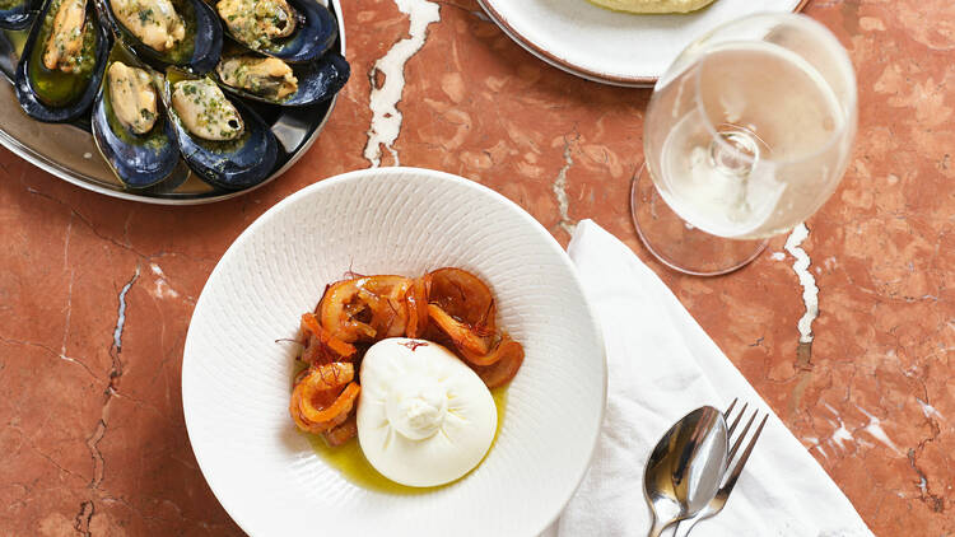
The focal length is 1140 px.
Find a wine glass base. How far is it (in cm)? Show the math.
Pixel: (684, 236)
Edge pixels: (630, 202), (737, 269)
Size in the image = sqrt((737 - 630)^2 + (269 - 202)^2) = 126 px
Real size: about 6.5 cm
Distance = focal length * real size / size in the image = 1140 * 6.5 / 126 = 58.8 cm
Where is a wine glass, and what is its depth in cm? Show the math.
Pixel: (742, 141)
Edge pixels: (666, 264), (819, 24)
Size in the image = sqrt((819 - 666)^2 + (264 - 24)^2) = 285 px
Real size: about 12.1 cm
Distance = focal length * real size / size in the image = 1140 * 12.1 / 285 = 48.4 cm
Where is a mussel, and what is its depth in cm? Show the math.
Pixel: (135, 124)
Edge pixels: (113, 46), (152, 185)
Size in the image = sqrt((152 - 113)^2 + (185 - 46)^2) = 144 px
Real size: about 7.0 cm
Distance = focal length * real size / size in the image = 1140 * 7.0 / 144 = 55.4 cm
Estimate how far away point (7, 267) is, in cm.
59.3
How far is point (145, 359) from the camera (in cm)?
59.2
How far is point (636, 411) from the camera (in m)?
0.568
